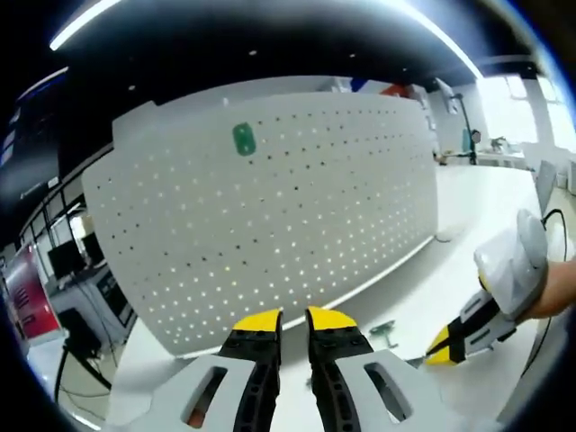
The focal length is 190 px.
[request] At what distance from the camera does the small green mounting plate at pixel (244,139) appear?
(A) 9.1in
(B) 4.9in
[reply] A
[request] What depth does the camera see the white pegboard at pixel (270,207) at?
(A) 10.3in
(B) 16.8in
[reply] A
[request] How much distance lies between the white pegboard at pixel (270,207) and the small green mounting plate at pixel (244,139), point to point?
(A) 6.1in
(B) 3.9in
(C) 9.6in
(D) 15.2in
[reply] B
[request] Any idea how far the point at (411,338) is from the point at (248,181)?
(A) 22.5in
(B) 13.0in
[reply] B
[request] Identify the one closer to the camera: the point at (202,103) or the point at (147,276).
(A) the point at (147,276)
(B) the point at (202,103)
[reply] A
